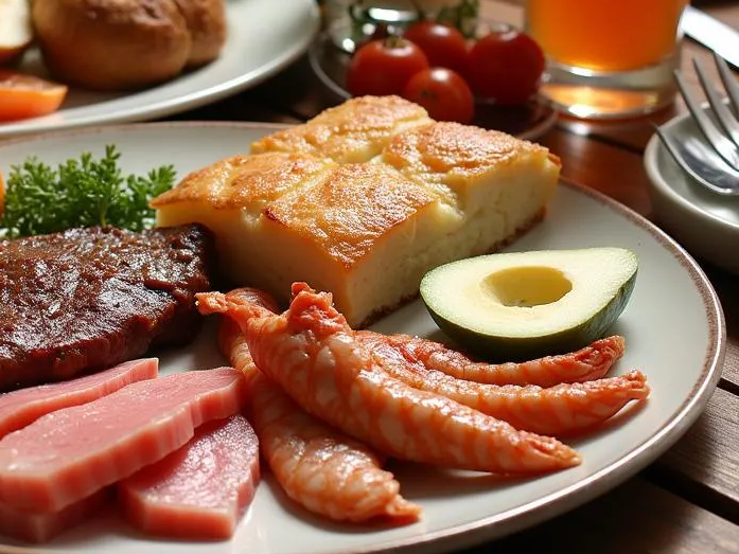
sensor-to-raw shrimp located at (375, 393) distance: 0.543 m
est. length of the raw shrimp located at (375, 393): 0.105 m
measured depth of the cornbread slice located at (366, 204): 0.633 m
